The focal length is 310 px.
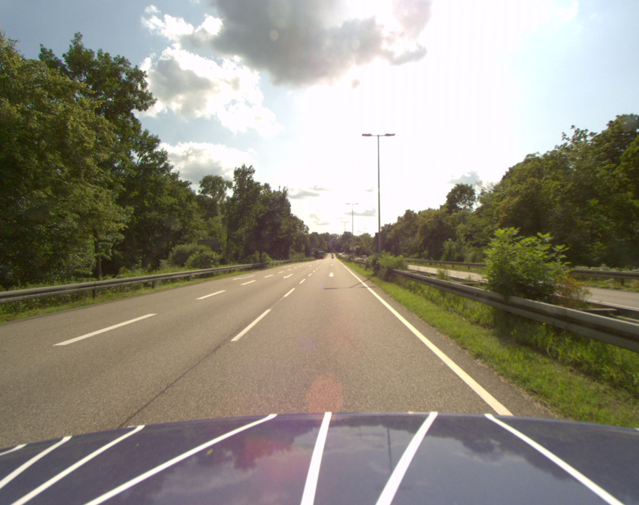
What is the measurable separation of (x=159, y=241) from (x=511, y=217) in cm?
4037

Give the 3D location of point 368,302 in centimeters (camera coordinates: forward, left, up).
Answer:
(1063, -168, -173)

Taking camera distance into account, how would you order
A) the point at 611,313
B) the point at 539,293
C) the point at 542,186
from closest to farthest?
the point at 539,293, the point at 611,313, the point at 542,186

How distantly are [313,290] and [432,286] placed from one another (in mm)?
6591

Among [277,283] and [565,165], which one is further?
[565,165]

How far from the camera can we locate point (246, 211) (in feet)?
147

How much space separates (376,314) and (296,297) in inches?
188

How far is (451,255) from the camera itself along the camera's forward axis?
41.8 meters

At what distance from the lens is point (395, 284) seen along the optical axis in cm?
1475

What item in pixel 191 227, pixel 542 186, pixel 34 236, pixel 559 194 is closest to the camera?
pixel 34 236

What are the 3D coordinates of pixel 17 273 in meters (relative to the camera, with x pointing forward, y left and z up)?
(12.75, 11.95, -0.83)

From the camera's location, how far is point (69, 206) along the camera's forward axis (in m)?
14.5

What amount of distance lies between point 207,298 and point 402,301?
823 centimetres

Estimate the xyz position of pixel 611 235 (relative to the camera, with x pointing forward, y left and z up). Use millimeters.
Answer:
(26968, -25945, 1530)

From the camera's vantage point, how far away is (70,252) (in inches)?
563

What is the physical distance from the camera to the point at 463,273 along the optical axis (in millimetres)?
27569

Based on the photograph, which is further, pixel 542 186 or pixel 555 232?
pixel 542 186

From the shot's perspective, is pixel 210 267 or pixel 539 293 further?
pixel 210 267

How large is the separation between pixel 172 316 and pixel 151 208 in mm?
38779

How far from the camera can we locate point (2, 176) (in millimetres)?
11124

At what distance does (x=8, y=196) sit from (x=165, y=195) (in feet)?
107

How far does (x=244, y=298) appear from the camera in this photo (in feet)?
41.2

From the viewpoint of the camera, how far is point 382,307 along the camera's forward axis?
9602mm
